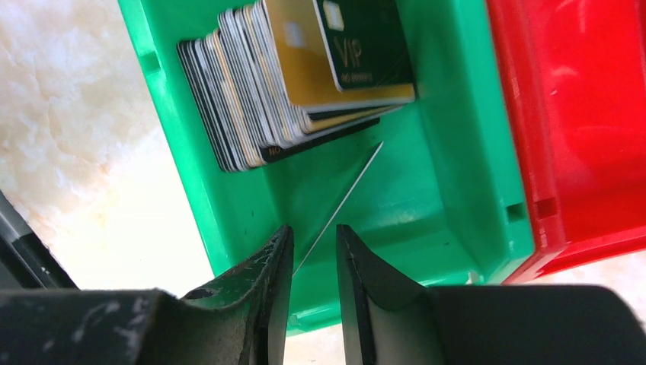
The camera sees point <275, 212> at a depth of 8 inches.
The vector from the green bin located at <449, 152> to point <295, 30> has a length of 3 inches.
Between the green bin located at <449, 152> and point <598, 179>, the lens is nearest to the green bin located at <449, 152>.
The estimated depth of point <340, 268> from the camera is 5 inches.
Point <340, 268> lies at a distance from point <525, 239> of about 3 inches.
